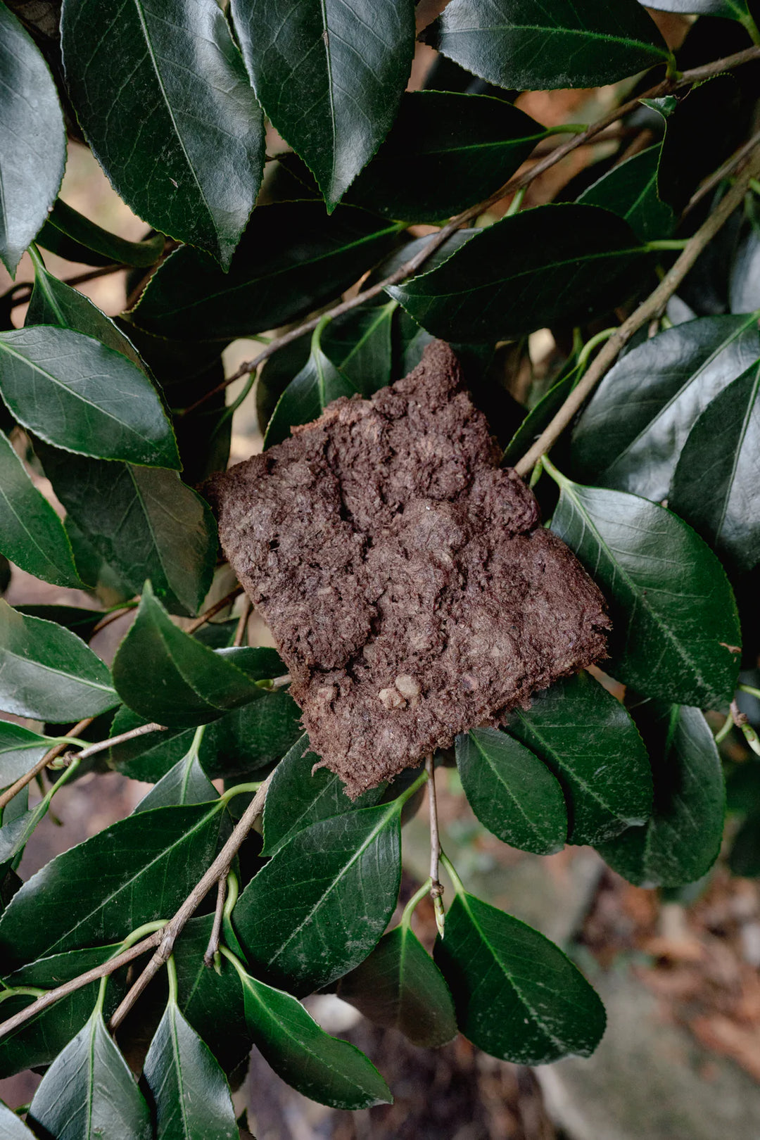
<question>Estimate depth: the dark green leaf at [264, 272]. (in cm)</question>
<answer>27.4</answer>
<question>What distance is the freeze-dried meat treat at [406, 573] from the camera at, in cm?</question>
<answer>24.8</answer>
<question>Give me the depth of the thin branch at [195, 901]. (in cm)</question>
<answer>25.9</answer>
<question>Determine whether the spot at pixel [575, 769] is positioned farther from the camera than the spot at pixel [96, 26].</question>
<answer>yep</answer>
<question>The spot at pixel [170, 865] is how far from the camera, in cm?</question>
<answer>26.4</answer>
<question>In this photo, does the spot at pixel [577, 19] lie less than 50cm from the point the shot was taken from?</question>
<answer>yep</answer>
